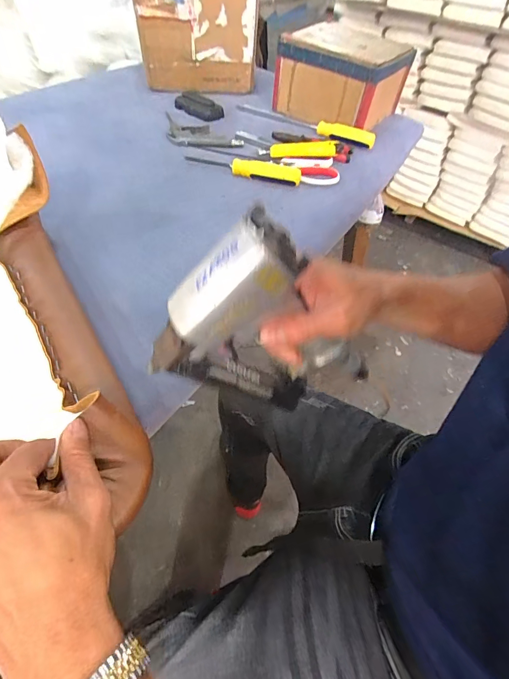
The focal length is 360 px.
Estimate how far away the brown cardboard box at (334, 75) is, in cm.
75.3
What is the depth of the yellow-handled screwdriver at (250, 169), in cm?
60.7
